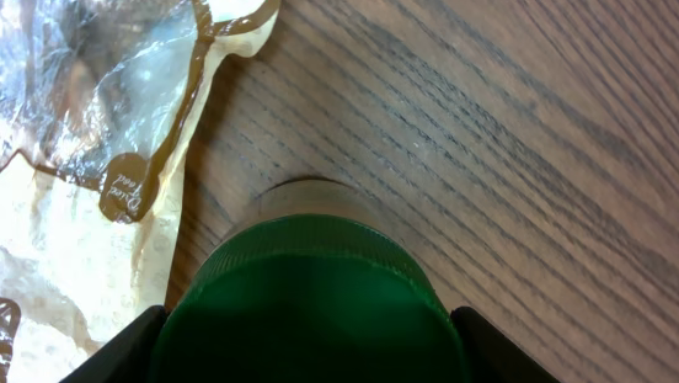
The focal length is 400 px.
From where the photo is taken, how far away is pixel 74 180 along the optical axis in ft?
0.414

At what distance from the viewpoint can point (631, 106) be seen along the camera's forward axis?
15.8 cm

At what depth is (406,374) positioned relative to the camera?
0.264ft

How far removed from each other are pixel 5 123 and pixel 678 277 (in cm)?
25.7

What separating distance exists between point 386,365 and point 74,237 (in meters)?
0.111

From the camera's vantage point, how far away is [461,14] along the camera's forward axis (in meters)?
0.149

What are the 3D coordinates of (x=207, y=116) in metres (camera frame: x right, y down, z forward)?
(-0.051, -0.029, 0.150)

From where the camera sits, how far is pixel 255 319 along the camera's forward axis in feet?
0.250

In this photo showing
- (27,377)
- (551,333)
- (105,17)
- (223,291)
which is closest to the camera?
(223,291)

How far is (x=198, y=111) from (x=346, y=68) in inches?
2.25

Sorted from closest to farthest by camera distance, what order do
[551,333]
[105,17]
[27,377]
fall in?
[105,17]
[27,377]
[551,333]

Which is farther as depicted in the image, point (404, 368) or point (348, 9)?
point (348, 9)

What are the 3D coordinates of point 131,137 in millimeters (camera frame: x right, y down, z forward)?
(-67, -18, 126)

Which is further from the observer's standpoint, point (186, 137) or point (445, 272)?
point (445, 272)

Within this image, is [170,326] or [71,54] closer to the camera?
[170,326]

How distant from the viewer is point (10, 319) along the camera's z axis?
12.9 centimetres

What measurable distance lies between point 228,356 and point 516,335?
0.139 meters

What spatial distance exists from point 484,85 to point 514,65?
0.045ft

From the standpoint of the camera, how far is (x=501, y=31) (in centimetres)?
15.1

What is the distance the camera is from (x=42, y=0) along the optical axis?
0.361 ft

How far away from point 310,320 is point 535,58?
0.134m

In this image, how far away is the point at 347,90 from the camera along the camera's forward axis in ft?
0.497

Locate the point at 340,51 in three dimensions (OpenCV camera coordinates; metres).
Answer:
(0.000, -0.053, 0.149)
